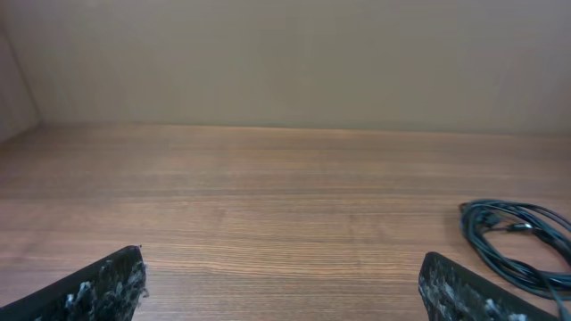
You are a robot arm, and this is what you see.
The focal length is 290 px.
Would you say the point at (86, 254) is behind the point at (44, 95), depth-wise, from the camera's view? Reply YES or NO.

NO.

need distance the point at (44, 95) to the point at (331, 37)
I need it in millimetres.

615 mm.

Is the point at (331, 37) at less than 400 mm from the camera? Reply YES or NO.

NO.

Quick one: depth of the point at (314, 76)? I need it in millimetres.

582 mm.

How far is the point at (60, 139) from me, looking through this camera? I need it in millimetres.

556 mm.

The point at (60, 139) to the point at (86, 254), how far? I need it in millimetres.

361 mm.

So how far away from us is the point at (280, 18) in this picture? I need it in millimetres.

531 mm.

